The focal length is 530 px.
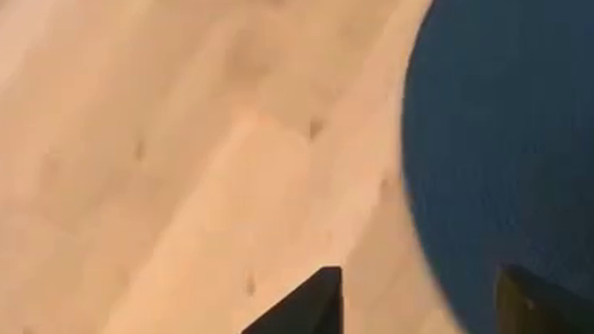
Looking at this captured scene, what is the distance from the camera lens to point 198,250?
0.286 m

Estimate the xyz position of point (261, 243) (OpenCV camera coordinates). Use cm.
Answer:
(-1.8, 4.0, 28.0)

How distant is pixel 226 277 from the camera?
10.94 inches

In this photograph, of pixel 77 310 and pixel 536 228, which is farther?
pixel 77 310

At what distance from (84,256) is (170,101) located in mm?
98

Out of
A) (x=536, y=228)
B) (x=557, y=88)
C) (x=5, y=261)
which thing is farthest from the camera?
(x=5, y=261)

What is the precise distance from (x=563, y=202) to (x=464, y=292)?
6.9cm

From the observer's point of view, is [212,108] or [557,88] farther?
[212,108]

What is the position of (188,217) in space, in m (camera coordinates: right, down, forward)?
(-0.057, 0.027, 0.293)

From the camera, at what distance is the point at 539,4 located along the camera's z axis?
11.58 inches

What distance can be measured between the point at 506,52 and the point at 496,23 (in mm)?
20

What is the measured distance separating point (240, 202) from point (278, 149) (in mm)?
36

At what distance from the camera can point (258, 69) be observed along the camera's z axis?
1.037 feet

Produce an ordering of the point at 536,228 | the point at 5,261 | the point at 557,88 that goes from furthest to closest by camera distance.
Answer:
the point at 5,261
the point at 557,88
the point at 536,228

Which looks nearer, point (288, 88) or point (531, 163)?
point (531, 163)

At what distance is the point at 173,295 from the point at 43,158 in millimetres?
116

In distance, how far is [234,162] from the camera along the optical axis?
0.299 m

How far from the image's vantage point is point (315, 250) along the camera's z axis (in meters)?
0.273

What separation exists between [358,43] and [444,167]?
91mm

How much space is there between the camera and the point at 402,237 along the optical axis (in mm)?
266

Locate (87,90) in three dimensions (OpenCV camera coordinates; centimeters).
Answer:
(-12.3, -4.5, 33.3)

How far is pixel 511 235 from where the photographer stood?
0.831ft

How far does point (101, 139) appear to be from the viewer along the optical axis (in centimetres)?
32.0
